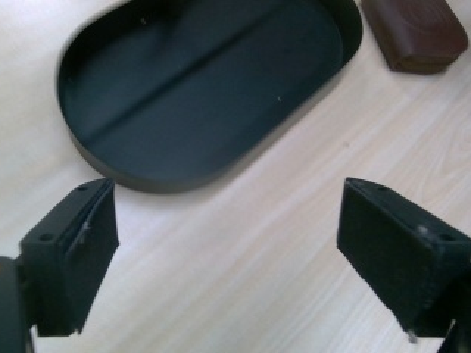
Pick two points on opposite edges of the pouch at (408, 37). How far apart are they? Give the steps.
Physical size ~ 9.1 cm
Endpoints: (376, 37), (467, 37)
Apparent size = 467 - 376 = 91 px
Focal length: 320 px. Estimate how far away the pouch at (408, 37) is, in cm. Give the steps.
Distance = focal length * physical size / apparent size = 320 * 9.1 / 91 = 32.0 cm
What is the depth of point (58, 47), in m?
0.258
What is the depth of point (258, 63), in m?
0.293
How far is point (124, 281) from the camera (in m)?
0.207
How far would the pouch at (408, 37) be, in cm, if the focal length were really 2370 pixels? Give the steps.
Distance = focal length * physical size / apparent size = 2370 * 9.1 / 91 = 237.0 cm
